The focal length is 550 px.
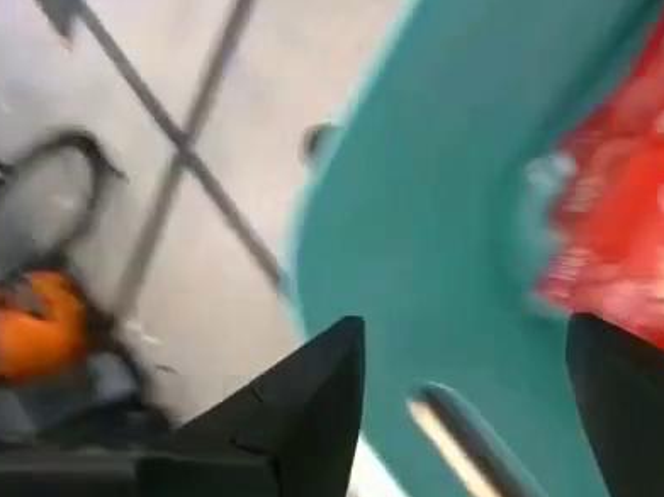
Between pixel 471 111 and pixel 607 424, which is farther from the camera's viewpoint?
pixel 471 111

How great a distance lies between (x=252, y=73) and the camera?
168.4cm

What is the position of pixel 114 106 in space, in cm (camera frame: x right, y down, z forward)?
(-80.6, -53.9, 221.9)

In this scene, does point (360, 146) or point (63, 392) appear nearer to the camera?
point (360, 146)

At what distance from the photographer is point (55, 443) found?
217.4 cm

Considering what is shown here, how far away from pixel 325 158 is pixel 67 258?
290.8 cm

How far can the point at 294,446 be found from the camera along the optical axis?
0.067 m

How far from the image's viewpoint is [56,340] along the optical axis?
2480 millimetres

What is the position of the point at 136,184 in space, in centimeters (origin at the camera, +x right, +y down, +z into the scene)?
(-72.9, -24.6, 222.6)

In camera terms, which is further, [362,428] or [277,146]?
[277,146]

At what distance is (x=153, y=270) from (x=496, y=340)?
2.213 metres

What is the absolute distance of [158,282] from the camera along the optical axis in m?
2.280

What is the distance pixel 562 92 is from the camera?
185 millimetres

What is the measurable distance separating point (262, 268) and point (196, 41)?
74.7 cm

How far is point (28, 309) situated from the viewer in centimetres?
247.1

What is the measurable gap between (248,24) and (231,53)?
0.116 m

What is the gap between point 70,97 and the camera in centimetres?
243.6

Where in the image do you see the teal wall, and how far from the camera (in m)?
[432,231], 0.189 m
